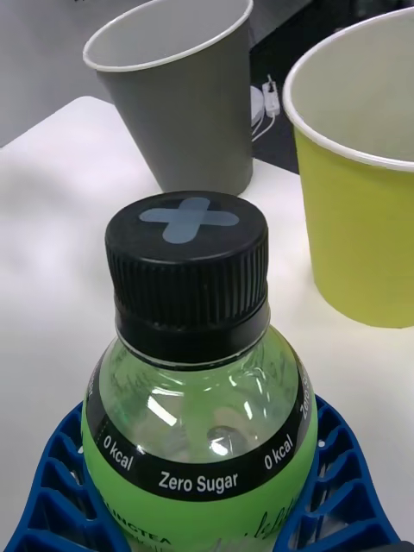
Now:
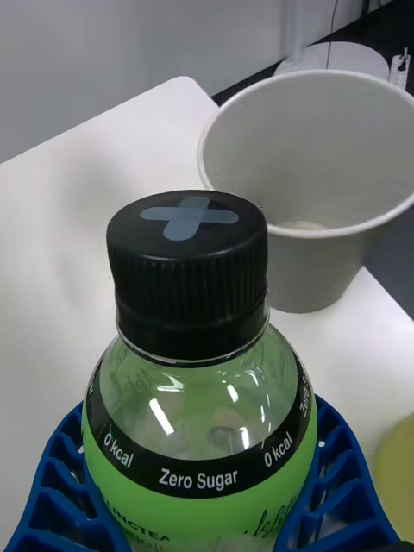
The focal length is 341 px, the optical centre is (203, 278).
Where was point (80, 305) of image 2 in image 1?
[23, 270]
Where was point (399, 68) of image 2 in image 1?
[269, 91]
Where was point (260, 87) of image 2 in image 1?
[124, 16]
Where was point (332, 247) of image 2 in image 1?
[200, 75]
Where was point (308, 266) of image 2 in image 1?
[194, 112]
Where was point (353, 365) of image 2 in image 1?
[274, 223]
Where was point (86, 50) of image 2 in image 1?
out of view
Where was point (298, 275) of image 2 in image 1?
[194, 133]
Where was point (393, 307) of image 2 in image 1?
[293, 177]
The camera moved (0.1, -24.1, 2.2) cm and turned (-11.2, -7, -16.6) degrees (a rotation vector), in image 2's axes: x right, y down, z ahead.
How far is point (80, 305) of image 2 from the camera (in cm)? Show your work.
In image 1: (23, 270)
Lens distortion: small
With the camera's turn undone = (23, 270) rotated by (11.2, 7, 16.6) degrees = (86, 160)
Parallax in y = 160 - 305 = -145 px
Pixels from centre = 160 - 278 = -118 px
Depth = (focal length · move down - pixels from centre · move ahead) / parallax = (341 · (-24.1) - (-118) · 2.2) / (-145) = (-8218.1 - (-259.6)) / (-145) = -7958.5 / (-145) = 54.9 cm
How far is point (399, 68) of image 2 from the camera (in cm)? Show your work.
In image 1: (269, 91)
Lens distortion: too large to triangulate
Depth by eye ≈ 170.1 cm
